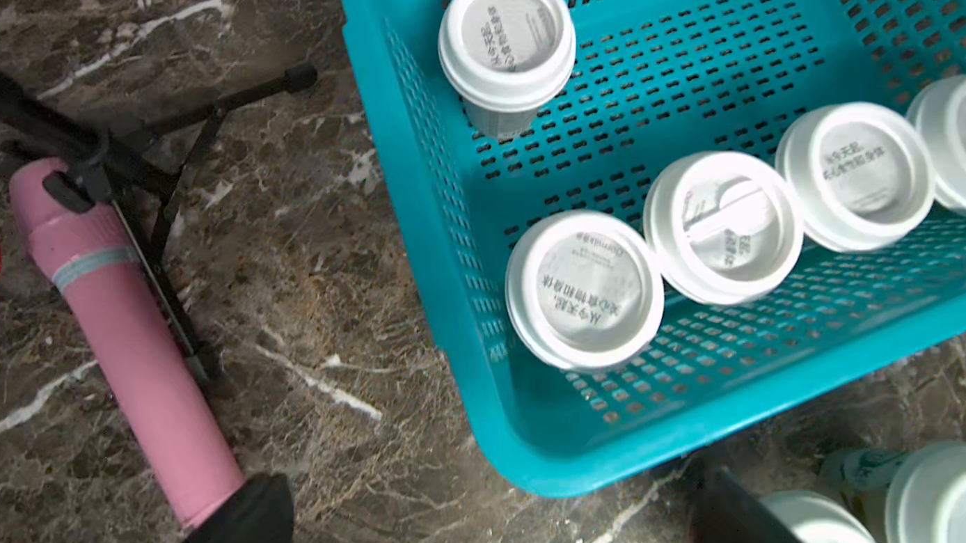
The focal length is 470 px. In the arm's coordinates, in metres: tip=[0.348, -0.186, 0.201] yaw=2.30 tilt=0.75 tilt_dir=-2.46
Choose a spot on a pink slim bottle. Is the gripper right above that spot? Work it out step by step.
Pink slim bottle: pixel (125, 342)
Where the gripper would land: (483, 439)
Error right in the picture ≈ -0.183 m
Error up in the picture ≈ 0.036 m
Picture right, in the arm's axes = (cos(yaw), sin(yaw)) = (cos(2.30), sin(2.30)) = (-0.666, 0.746)
Picture up, in the arm's axes = (-sin(yaw), cos(yaw)) = (-0.746, -0.666)
Move = error right × picture right + error up × picture up = -0.183 × (-0.666, 0.746) + 0.036 × (-0.746, -0.666) = (0.095, -0.160) m
Goal = tip + move = (0.348, -0.186) + (0.095, -0.160) = (0.443, -0.346) m
Length of the move = √(0.095² + (-0.160)²) = 0.186 m
Lined up (within 0.02 m)? 0.186 ≥ 0.02, so no
